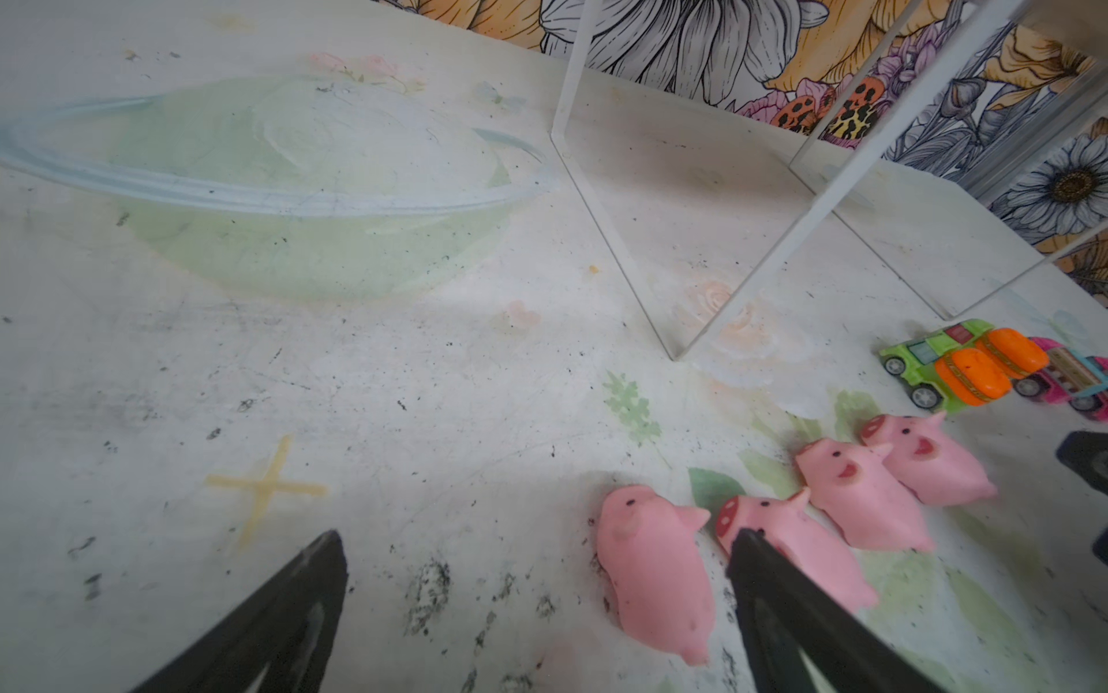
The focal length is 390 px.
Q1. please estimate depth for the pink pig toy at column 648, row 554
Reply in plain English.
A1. The pink pig toy at column 648, row 554 is at a depth of 11.9 centimetres.

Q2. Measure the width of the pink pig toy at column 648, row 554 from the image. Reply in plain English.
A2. A grasp on the pink pig toy at column 648, row 554 requires a jaw opening of about 2.9 centimetres.

